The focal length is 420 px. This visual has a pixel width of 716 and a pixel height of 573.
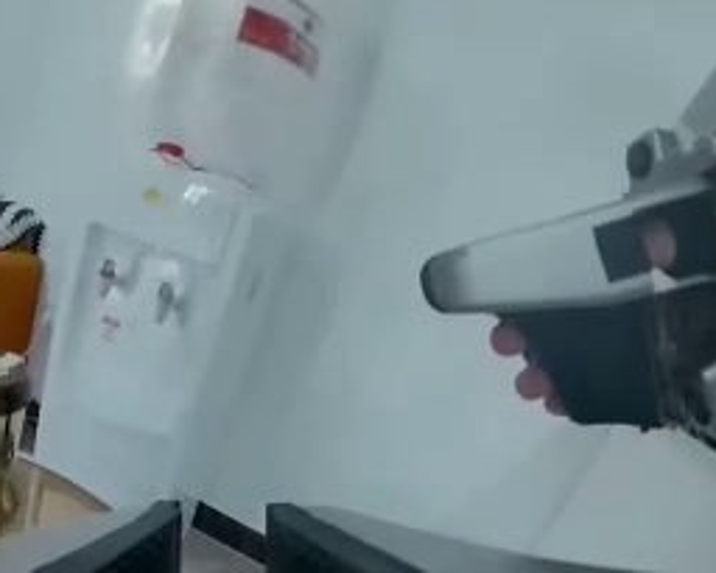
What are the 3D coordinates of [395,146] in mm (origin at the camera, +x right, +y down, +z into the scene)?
(81, -276, 846)

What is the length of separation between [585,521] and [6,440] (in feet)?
3.60

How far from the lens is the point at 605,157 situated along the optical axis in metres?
0.82

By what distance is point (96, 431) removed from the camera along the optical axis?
24.31 inches

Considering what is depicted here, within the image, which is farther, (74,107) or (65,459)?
(74,107)

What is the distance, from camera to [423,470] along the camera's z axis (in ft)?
2.96

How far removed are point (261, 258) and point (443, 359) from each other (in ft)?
1.40

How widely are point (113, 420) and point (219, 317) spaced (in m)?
0.26

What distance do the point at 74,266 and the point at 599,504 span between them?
1171 mm

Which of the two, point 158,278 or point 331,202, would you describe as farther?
point 331,202

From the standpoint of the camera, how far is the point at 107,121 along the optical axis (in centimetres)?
89.3

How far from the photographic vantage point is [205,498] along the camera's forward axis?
3.100ft

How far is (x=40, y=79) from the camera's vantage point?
0.90 m

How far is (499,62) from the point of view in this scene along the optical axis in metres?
0.82

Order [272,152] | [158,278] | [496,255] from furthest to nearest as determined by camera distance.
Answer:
[272,152], [158,278], [496,255]

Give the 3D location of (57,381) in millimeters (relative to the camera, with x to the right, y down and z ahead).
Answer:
(-527, 175, 617)

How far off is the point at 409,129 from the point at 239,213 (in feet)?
1.42

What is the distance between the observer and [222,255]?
580 millimetres

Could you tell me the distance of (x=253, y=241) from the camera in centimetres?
61.3

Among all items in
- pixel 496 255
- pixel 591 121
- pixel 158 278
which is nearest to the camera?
pixel 496 255

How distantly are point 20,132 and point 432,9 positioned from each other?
111.0 cm

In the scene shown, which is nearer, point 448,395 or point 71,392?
point 71,392

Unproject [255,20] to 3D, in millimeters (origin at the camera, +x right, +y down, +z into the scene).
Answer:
(-135, -411, 580)
